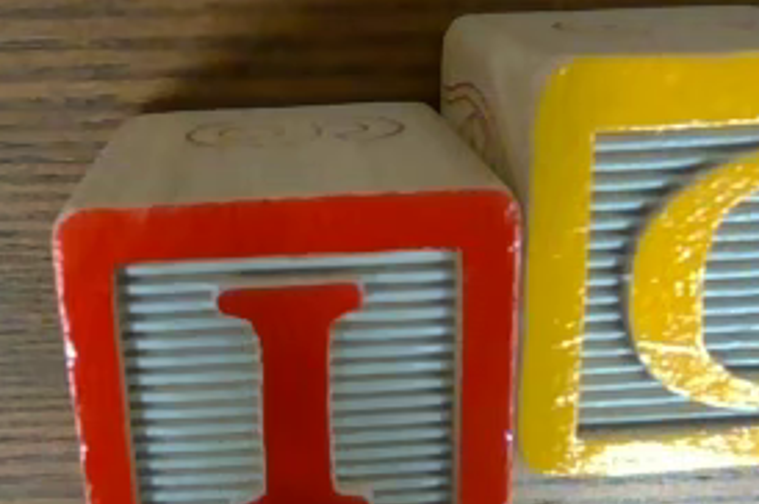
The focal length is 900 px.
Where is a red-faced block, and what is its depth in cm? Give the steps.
Location: (286, 236)
Opposite edges: (71, 356), (514, 336)
Apparent span = √((514 - 71)² + (356 - 336)²) = 443 px
Actual span ≈ 3.0 cm
Distance = focal length × actual span / apparent span = 900 × 3.0 / 443 = 6.1 cm
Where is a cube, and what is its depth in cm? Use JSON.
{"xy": [729, 148], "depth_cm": 5.8}
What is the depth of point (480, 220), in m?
0.058
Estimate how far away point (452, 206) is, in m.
0.058
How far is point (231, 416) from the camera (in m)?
0.062
